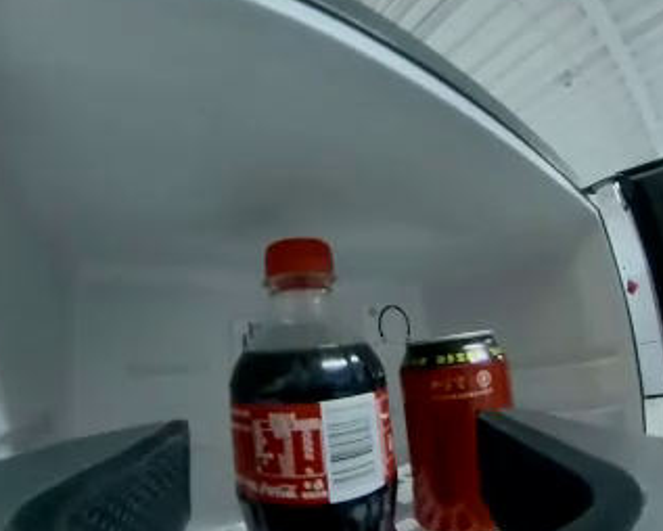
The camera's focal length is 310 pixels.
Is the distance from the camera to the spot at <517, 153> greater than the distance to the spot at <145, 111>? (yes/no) yes
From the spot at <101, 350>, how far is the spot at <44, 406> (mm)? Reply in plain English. It comes to 54 millimetres.
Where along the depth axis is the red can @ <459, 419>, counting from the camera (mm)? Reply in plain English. 142 millimetres, roughly.
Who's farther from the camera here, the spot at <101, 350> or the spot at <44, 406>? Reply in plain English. That would be the spot at <101, 350>.
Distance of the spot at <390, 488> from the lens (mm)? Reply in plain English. It's 92 millimetres away.
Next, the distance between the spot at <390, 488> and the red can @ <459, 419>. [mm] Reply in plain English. My estimate is 66 millimetres.
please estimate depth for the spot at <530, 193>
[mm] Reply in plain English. It's about 166 millimetres away.
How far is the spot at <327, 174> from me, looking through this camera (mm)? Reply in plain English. Estimated at 127 millimetres.
